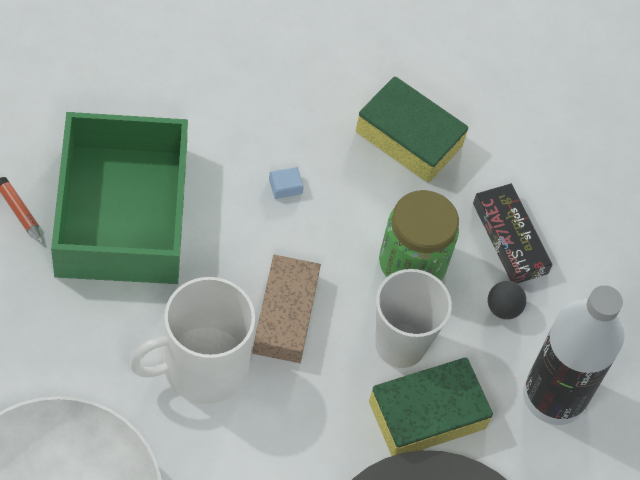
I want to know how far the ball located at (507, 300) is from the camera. It's roughly 1.61 meters from the lens.
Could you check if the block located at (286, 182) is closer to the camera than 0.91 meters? No
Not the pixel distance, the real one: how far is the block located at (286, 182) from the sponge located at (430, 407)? roughly 0.30 meters
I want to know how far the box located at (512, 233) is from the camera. Its depth is about 1.67 meters.
